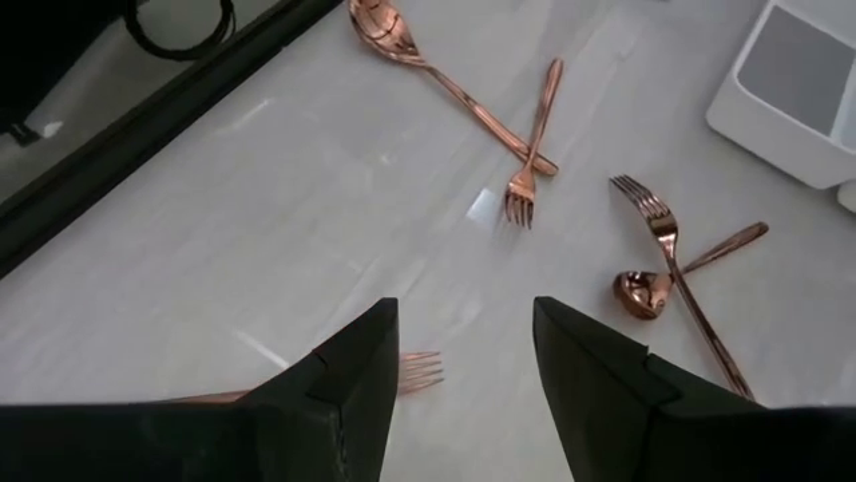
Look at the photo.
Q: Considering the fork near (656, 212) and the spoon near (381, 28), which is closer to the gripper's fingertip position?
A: fork
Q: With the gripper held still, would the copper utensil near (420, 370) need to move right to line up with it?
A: yes
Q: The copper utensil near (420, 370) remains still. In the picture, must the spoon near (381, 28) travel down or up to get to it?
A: down
